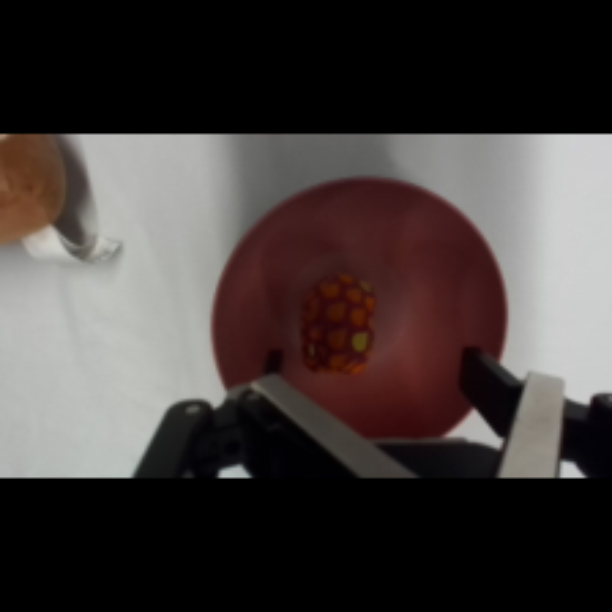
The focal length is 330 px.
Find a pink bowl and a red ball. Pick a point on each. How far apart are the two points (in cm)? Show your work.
Pink bowl: at (424, 260), depth ~ 22.3 cm
Red ball: at (340, 326), depth ~ 19.4 cm
Difference across the image ~ 7.4 cm
Depth difference = 22.3 - 19.4 = 2.9 cm
Total distance = sqrt(difference across the image**2 + depth difference**2) = sqrt(7.4**2 + 2.9**2) = 7.9 cm
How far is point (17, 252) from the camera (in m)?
0.227
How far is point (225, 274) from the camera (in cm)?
17.9
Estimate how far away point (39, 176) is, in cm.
17.9
